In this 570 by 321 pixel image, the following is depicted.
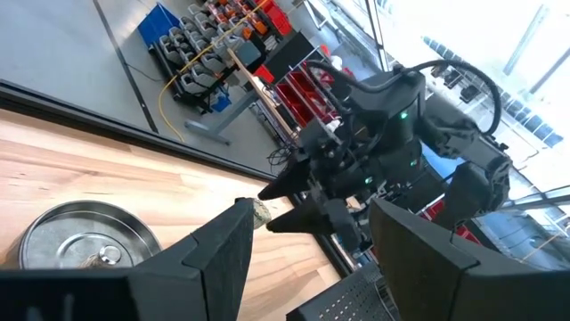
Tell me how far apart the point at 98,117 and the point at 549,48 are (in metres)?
4.15

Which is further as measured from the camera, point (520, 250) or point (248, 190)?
point (520, 250)

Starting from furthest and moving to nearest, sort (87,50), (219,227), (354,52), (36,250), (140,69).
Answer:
(354,52) → (140,69) → (87,50) → (36,250) → (219,227)

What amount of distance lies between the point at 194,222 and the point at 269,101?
208.3 cm

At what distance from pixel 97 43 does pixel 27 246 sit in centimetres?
301.7

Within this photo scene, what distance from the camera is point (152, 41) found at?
331.4cm

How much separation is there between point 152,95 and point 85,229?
9.313ft

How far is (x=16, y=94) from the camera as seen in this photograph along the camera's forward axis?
280mm

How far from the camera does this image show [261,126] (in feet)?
16.64

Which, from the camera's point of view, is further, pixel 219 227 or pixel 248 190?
pixel 248 190

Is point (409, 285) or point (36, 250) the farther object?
point (36, 250)

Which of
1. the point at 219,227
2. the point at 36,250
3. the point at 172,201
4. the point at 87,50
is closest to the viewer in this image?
the point at 219,227

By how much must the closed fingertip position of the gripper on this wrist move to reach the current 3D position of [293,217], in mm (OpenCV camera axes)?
(-3, 45, 235)

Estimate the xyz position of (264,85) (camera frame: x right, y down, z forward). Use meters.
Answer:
(-0.215, -0.750, 2.769)

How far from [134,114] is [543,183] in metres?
4.63

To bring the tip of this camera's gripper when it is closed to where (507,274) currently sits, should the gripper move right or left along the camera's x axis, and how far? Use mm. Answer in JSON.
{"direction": "right", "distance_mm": 28}

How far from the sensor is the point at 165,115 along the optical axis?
2620 mm

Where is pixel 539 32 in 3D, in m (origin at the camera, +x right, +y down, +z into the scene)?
(2.649, -1.374, 3.002)

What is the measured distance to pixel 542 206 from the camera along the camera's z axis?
3.65m

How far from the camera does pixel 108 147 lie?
0.36 m

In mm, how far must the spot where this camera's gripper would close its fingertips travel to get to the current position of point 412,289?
43

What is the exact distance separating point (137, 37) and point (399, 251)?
3975 mm

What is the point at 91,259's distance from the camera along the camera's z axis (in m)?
0.15

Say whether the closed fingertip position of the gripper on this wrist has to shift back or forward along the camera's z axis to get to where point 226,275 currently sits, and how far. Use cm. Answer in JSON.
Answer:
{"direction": "back", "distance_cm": 3.7}

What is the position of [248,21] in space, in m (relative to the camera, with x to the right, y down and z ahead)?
(-0.381, -1.373, 2.787)

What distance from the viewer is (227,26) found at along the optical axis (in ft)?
9.67

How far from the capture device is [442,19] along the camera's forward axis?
3724mm
